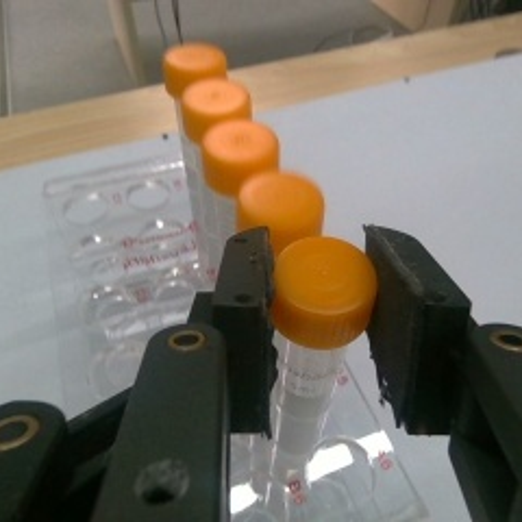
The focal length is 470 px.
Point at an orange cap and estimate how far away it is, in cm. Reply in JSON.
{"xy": [325, 272], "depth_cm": 8.8}
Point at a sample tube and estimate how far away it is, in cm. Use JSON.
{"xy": [240, 140], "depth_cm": 12.4}
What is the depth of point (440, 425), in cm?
8.1
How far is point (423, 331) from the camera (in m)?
0.075
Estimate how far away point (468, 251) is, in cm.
26.2
